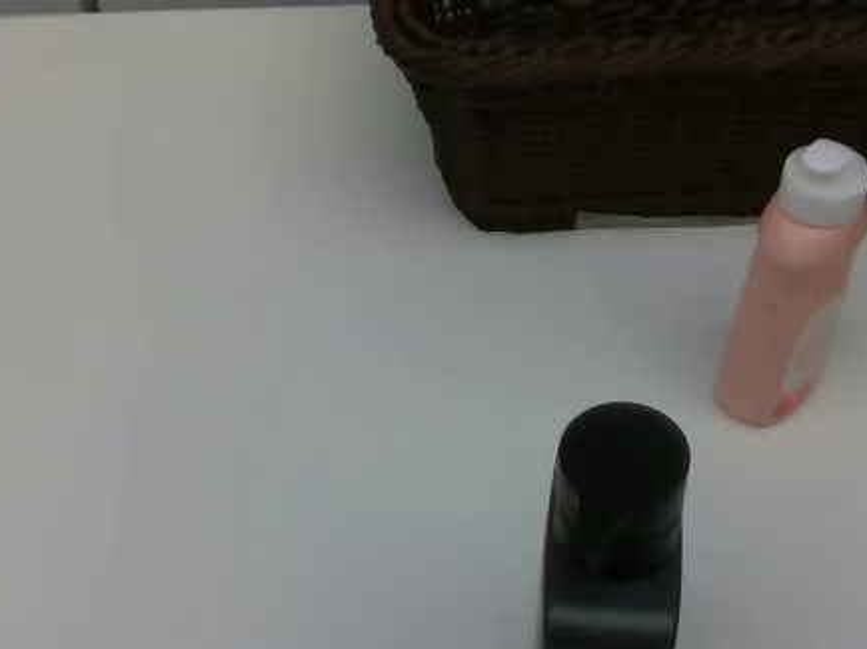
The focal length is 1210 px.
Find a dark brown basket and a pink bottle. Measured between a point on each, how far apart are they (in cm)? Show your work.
Dark brown basket: pixel (566, 108), depth ≈ 47.0 cm
Pink bottle: pixel (814, 224), depth ≈ 38.3 cm
Gap across the image ≈ 9.5 cm
Depth gap = 47.0 - 38.3 = 8.7 cm
Distance = √(gap across the image² + depth gap²) = √(9.5² + 8.7²) = 12.9 cm
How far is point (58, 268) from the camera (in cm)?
52.0
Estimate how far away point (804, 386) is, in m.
0.46
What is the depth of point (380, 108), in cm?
59.5
